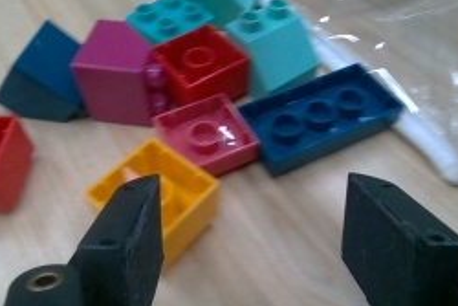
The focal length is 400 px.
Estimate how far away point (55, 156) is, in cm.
16.8
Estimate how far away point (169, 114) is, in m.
0.162
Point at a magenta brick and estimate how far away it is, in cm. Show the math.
Position in the image: (118, 70)
Opposite edges: (99, 21), (137, 124)
Span in the image = √((137 − 99)² + (124 − 21)²) = 110 px
Physical span ≈ 4.6 cm
Depth = focal length × physical span ÷ span in the image = 400 × 4.6 ÷ 110 = 16.7 cm
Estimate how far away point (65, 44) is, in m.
0.173
